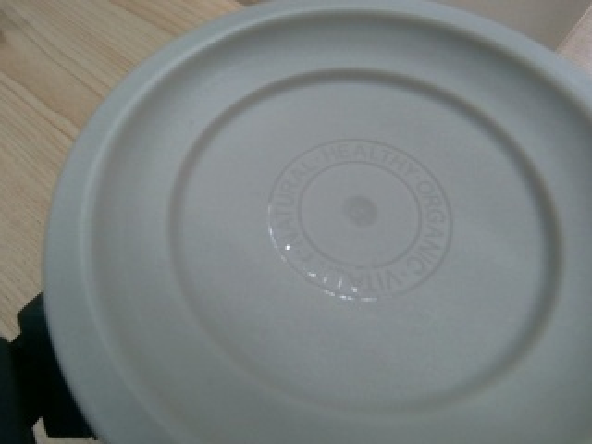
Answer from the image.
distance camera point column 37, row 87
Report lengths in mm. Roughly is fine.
179
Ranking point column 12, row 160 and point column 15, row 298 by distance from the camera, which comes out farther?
point column 12, row 160
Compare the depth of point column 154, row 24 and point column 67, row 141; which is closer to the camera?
point column 67, row 141
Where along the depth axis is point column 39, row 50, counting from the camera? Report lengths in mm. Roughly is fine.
191
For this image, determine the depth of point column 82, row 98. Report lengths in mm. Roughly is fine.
176
